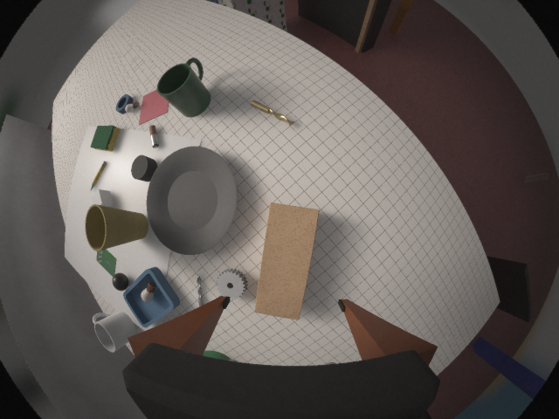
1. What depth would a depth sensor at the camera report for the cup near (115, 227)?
0.23 metres.
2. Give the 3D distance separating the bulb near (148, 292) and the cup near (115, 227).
0.14 metres.
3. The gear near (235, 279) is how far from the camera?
0.28 metres.
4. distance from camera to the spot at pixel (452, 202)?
0.27 metres.
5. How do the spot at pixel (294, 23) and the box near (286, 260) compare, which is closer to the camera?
The box near (286, 260).
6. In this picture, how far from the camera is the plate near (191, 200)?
0.31 metres.
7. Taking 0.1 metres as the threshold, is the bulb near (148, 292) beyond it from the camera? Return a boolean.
True
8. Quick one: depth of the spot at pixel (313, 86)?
0.30 metres.
